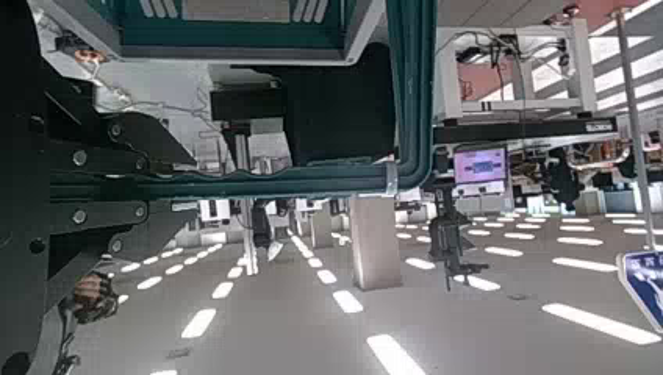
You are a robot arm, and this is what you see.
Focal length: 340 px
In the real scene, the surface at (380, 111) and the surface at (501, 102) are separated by 0.80m, point to point.
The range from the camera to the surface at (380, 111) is 2.43m.
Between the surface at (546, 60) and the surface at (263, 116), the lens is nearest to the surface at (546, 60).
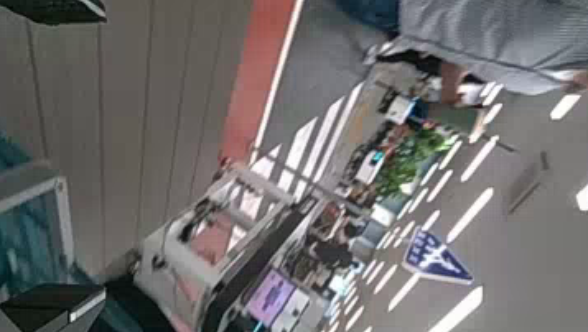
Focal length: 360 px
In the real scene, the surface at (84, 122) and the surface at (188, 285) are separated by 1.79m, point to point.
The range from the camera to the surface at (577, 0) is 0.78m.
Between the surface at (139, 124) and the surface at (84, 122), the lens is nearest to the surface at (84, 122).
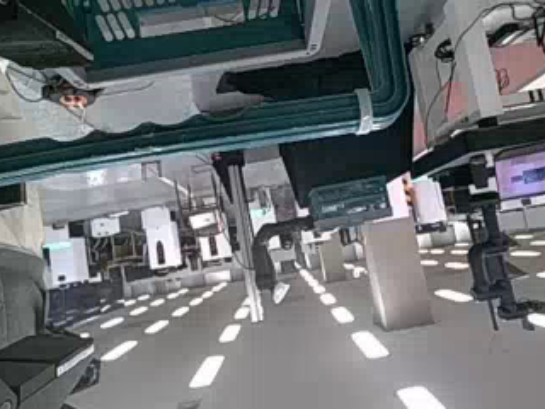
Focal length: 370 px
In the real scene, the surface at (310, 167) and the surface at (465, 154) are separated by 0.98m, point to point.
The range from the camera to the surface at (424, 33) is 1.96m.
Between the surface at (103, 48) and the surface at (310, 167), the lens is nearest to the surface at (103, 48).
